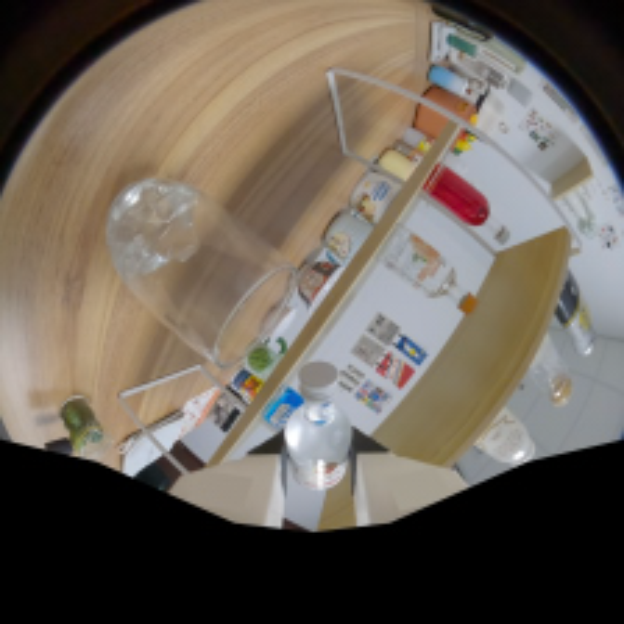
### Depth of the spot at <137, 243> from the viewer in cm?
9.0 centimeters

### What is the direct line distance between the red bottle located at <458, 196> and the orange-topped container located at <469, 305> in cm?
9.9 centimeters

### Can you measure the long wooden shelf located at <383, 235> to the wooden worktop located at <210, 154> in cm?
15.9 centimeters

